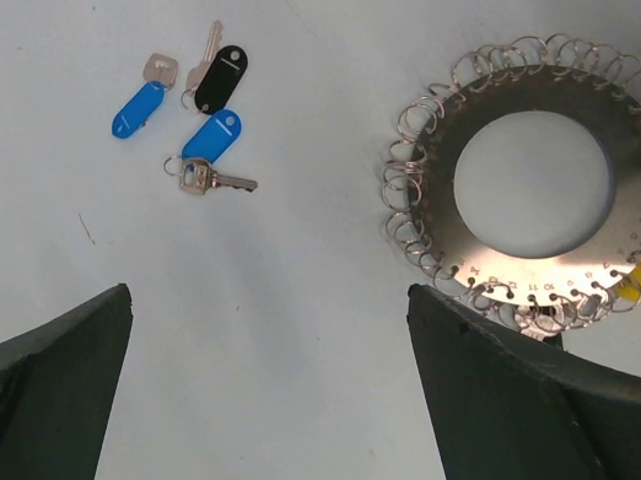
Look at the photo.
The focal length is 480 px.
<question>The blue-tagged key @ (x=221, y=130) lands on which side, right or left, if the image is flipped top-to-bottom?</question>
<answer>left</answer>
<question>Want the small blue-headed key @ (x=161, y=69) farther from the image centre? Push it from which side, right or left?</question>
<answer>right</answer>
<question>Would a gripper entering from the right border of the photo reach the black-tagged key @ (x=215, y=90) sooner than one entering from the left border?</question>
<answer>no</answer>
